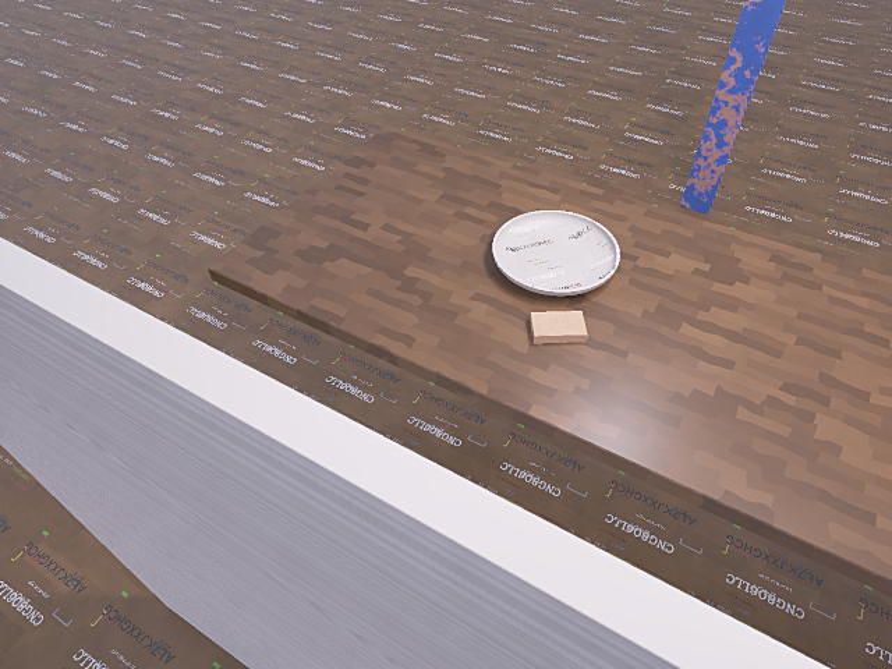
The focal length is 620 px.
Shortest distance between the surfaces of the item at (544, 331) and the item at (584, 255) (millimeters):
30
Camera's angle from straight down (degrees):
42
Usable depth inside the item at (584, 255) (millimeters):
24
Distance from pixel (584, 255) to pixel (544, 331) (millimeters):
199
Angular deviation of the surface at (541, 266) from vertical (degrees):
90
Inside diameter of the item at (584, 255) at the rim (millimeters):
192
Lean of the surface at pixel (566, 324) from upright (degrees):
90
